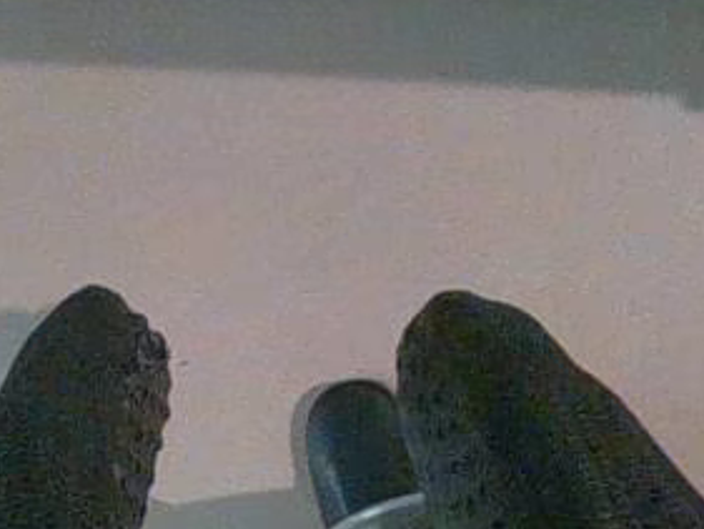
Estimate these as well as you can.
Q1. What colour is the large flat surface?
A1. Pale pinkish beige

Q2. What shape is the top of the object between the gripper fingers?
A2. Its top end is rounded, like a dome.

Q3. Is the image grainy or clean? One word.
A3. Grainy

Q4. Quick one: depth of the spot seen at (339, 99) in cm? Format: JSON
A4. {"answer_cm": 67.4}

